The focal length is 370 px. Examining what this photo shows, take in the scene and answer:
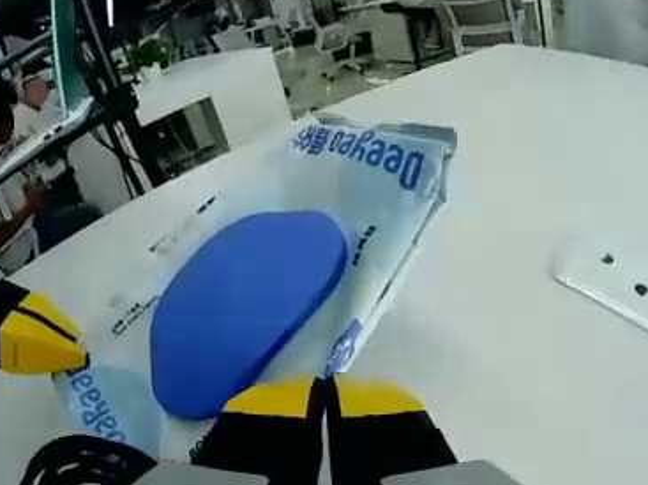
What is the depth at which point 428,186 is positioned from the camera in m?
0.154

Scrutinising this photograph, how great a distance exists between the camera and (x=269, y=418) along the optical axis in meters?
0.090

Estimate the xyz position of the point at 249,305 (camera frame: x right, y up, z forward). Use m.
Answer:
(-0.032, -0.028, 0.162)

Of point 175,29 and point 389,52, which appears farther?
point 175,29

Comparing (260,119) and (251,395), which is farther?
(260,119)

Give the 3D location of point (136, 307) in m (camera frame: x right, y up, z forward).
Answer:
(-0.104, -0.038, 0.190)

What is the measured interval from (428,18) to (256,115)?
6.191 feet

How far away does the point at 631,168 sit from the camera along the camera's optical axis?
26.4cm

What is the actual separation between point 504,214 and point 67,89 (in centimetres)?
61.1

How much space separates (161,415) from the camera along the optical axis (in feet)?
0.522

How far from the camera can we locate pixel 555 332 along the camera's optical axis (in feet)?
0.590

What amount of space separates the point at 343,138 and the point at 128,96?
25.70 inches

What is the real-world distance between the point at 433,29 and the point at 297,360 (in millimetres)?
3349

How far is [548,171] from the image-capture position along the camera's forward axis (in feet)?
0.976

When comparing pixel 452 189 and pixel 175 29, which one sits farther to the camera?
pixel 175 29

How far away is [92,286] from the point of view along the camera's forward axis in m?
0.339

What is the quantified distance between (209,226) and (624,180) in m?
0.340

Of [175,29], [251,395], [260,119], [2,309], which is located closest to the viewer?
[251,395]

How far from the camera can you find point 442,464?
0.233 feet

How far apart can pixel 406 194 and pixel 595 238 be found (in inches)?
6.86

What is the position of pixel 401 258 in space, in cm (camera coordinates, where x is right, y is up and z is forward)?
(3.1, -0.7, 14.8)

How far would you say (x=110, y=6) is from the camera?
12.827ft

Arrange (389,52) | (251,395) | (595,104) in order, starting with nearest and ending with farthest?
(251,395), (595,104), (389,52)
